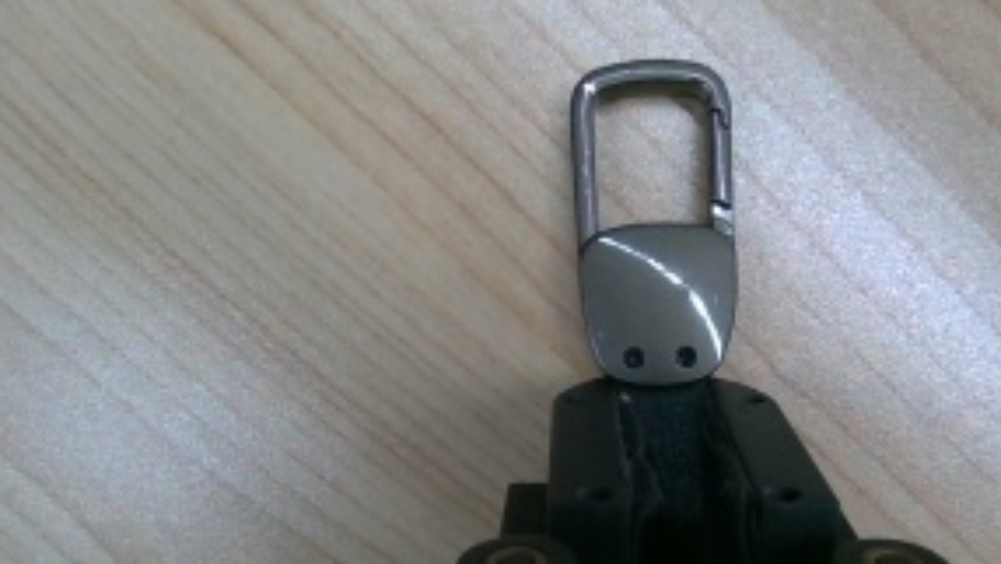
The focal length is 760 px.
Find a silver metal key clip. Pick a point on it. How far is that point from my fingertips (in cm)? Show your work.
Where the fingertips would meet: pixel (654, 443), depth: about 11.2 cm
Silver metal key clip: pixel (659, 278), depth: about 8.6 cm
Forward = object depth - fingertip depth = 8.6 - 11.2 = -2.6 cm
Right of the fingertips: about -0.1 cm
Down from the fingertips: about -2.0 cm
Straight-line distance = sqrt(forward^2 + right^2 + down^2) = sqrt((-2.6)^2 + (-0.1)^2 + (-2.0)^2) = 3.3 cm
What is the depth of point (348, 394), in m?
0.11
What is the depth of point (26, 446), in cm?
11.0
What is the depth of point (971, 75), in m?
0.10
